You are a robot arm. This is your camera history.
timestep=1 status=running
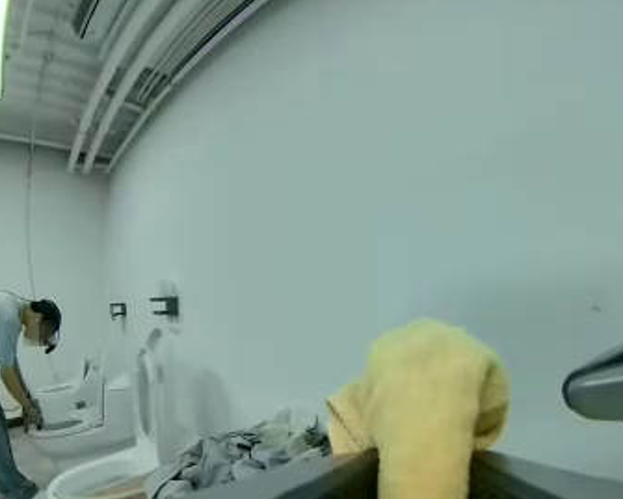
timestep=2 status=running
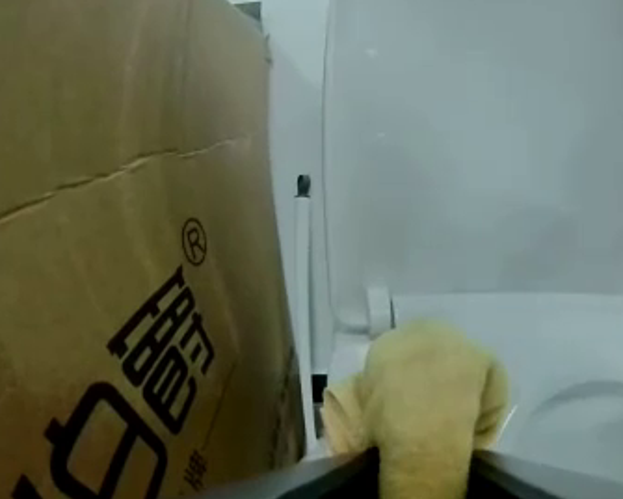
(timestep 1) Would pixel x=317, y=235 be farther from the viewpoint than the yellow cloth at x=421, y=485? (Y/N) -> Y.
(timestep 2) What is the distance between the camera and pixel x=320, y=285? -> ~0.464 m.
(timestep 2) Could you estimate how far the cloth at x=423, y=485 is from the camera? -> ~0.062 m.
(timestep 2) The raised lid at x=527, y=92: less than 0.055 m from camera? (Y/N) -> N.
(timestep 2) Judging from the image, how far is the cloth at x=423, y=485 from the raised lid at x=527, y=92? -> ~0.211 m.
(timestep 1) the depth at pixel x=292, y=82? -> ~1.008 m.
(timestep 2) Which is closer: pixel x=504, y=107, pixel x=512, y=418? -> Pixel x=512, y=418.
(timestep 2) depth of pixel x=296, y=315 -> ~0.487 m.
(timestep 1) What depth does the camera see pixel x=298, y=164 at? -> ~0.908 m.
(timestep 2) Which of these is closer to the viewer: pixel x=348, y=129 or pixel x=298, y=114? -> Pixel x=348, y=129.
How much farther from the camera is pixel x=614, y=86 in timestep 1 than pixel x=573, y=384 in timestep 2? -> 0.241 m.
